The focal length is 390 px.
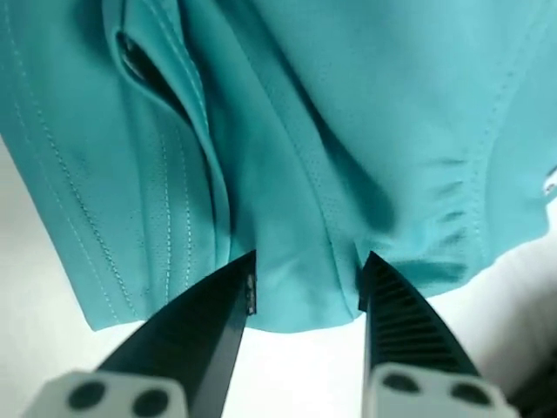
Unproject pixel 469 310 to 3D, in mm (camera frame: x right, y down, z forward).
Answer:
(74, 41, 159)

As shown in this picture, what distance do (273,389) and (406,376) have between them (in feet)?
0.342

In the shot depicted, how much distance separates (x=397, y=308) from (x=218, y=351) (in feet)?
0.151

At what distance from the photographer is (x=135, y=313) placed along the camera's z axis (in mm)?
146

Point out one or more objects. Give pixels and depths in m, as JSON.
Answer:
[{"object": "teal shirt", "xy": [331, 131], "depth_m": 0.125}]

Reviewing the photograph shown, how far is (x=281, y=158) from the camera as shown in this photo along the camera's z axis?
0.124 metres

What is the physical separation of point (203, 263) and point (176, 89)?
59 mm

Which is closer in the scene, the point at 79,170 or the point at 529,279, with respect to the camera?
the point at 79,170

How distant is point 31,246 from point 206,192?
0.220ft

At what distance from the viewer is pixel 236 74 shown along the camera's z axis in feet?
0.383

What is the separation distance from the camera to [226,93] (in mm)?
119

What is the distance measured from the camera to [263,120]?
12.1 centimetres

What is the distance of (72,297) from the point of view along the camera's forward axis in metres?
0.147

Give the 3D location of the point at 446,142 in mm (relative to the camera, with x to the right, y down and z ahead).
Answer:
(50, -21, 125)

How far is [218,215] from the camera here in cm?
13.3

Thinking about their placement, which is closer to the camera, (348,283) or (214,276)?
(214,276)

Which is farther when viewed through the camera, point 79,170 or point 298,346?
point 298,346

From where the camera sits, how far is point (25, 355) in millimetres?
154
